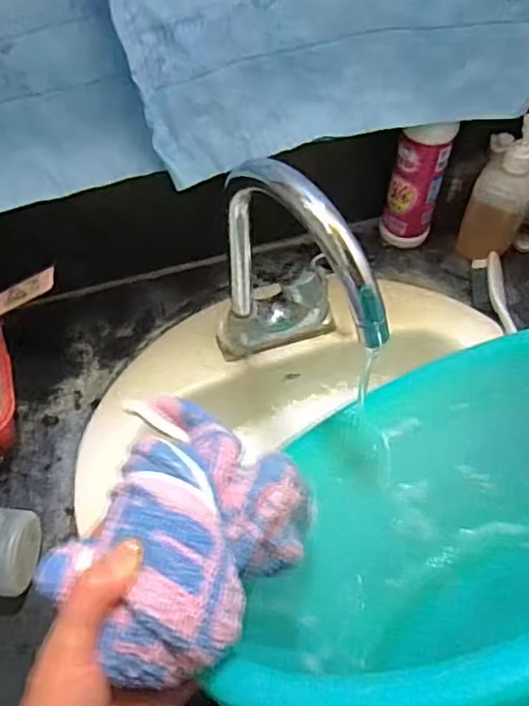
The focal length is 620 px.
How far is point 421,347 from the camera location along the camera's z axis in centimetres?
73.8

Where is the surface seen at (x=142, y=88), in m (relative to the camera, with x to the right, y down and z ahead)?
(-0.103, -0.223, 0.534)

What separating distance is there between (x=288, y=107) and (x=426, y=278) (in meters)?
0.292

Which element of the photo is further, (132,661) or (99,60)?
(99,60)

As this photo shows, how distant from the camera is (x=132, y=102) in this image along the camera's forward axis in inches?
21.24

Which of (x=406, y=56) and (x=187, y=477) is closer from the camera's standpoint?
(x=187, y=477)

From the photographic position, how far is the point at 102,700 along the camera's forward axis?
280 millimetres

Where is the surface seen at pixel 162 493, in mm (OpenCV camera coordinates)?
(-51, 71, 311)

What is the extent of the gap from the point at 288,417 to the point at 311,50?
39.2 cm

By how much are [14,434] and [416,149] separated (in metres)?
0.528

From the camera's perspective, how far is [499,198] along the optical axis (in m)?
0.731

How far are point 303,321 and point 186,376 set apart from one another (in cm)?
14.0

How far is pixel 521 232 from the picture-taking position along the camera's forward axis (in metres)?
0.818

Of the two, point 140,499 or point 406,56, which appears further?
point 406,56

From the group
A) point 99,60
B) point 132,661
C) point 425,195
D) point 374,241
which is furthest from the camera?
point 374,241

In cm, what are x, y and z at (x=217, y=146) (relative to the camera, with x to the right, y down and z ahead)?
(-4.4, -19.5, 59.4)

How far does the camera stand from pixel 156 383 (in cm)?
66.3

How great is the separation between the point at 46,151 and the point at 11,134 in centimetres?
3.0

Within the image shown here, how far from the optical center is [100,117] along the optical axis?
1.774 feet

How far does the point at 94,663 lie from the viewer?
0.281m

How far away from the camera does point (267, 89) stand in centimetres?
58.9

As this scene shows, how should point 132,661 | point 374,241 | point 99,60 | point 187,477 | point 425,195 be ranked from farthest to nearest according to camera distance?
1. point 374,241
2. point 425,195
3. point 99,60
4. point 187,477
5. point 132,661

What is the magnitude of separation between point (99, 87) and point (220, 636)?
444mm
